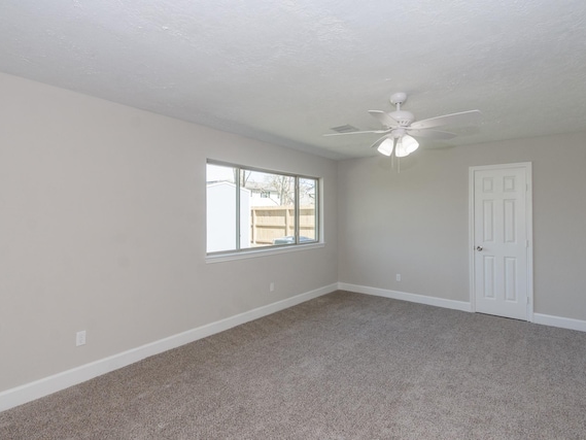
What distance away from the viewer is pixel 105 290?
313 centimetres

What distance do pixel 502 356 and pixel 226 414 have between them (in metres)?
2.69

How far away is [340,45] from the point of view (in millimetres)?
2058

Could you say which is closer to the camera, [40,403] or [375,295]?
[40,403]

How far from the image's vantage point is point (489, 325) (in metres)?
4.27

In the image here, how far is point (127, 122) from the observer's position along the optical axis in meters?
3.25

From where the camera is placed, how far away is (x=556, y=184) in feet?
13.8

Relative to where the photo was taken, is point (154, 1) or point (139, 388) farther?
point (139, 388)

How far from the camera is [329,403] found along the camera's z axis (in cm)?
255

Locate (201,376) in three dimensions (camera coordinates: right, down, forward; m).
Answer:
(-0.78, 1.34, 2.99)

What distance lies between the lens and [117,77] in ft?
8.52

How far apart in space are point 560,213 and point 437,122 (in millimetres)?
2853

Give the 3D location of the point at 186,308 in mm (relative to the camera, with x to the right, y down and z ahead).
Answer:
(-1149, 962, 3791)

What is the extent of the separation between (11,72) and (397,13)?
8.68 ft

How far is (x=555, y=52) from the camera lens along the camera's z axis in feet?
6.88

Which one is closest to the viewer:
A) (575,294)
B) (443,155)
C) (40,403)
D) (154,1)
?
(154,1)

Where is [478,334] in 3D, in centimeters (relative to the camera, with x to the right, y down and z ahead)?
(216, 133, 394)

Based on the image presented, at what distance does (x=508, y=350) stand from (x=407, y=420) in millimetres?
1822

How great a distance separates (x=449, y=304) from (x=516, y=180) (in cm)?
197

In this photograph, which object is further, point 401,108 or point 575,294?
point 575,294

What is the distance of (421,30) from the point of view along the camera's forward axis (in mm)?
1879

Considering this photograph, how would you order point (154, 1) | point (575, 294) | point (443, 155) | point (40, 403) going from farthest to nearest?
point (443, 155)
point (575, 294)
point (40, 403)
point (154, 1)

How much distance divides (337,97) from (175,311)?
2.69m
